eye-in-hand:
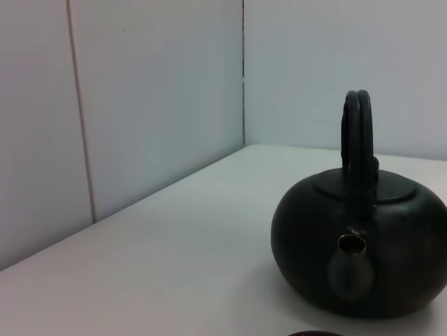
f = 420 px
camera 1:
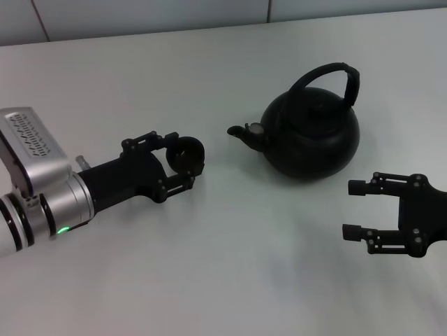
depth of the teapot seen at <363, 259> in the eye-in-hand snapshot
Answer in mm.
Somewhere near 234 mm.
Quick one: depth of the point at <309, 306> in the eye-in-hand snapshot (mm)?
I'd say 321 mm.
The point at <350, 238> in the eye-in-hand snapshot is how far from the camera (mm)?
About 233 mm from the camera.
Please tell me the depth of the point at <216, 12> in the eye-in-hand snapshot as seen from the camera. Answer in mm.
Somewhere near 671 mm.
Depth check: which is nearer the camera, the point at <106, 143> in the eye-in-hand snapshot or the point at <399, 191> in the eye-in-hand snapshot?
Going with the point at <399, 191> in the eye-in-hand snapshot.
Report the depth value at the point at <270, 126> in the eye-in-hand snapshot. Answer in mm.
Approximately 801 mm.
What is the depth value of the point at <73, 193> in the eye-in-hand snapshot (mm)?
The depth is 458 mm.
